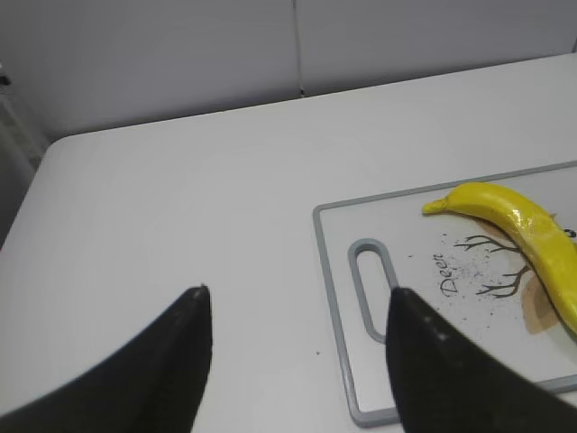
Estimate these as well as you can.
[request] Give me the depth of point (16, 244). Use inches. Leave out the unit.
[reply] 20.9
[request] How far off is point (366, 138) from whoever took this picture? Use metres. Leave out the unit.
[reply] 0.575
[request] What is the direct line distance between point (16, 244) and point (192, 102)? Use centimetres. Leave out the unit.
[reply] 29.7
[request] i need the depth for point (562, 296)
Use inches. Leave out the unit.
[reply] 14.4
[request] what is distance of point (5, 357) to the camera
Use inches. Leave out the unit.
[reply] 17.0
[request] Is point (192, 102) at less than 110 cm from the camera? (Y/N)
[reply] Y
